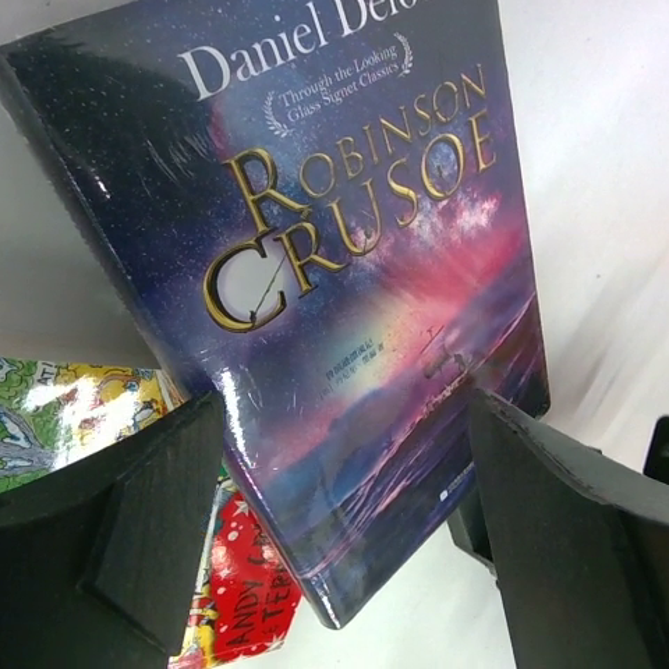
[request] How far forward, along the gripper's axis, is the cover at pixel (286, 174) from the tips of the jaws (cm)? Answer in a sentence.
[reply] In the pointing direction, the distance still to close between the jaws and the cover at pixel (286, 174) is 4.6 cm.
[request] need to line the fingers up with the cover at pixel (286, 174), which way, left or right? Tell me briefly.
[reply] The cover at pixel (286, 174) lies to the gripper's left.
